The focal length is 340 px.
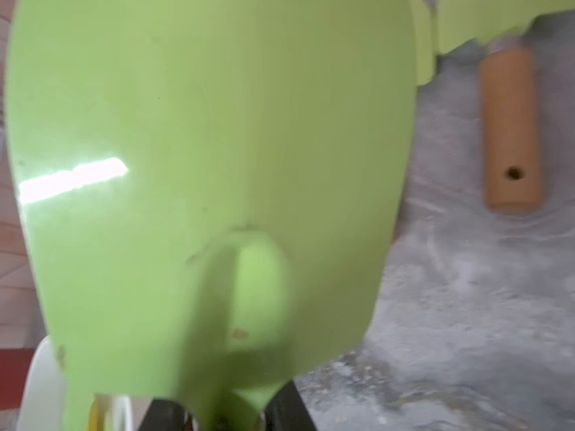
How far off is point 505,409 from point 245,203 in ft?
0.64

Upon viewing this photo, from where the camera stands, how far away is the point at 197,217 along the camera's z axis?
5.1cm

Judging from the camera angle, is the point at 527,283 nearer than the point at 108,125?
No

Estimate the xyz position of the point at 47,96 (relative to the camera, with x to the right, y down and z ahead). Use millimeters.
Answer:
(-36, -17, 44)

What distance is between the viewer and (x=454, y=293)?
21.1cm

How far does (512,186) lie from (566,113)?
0.05 m

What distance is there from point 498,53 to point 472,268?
0.11 m

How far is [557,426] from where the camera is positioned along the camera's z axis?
18.0 cm

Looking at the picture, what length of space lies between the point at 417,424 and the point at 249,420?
172mm

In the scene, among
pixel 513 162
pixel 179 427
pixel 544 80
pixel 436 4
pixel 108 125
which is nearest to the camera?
pixel 108 125

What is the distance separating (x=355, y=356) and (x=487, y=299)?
83 millimetres

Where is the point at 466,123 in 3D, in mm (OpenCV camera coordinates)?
(105, -53, 224)

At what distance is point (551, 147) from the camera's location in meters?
0.20

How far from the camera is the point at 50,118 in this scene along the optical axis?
0.04 metres

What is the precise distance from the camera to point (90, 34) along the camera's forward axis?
0.04m

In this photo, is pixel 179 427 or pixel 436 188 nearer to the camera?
pixel 179 427

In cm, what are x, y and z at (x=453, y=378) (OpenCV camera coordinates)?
(8.5, 8.0, 20.5)

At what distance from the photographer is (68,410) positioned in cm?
39.2

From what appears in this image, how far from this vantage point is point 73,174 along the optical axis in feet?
0.15

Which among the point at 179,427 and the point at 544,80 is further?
the point at 544,80

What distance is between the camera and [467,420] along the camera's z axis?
0.648ft

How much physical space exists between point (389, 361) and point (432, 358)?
24 mm

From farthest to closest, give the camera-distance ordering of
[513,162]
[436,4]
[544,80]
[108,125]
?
[436,4]
[544,80]
[513,162]
[108,125]
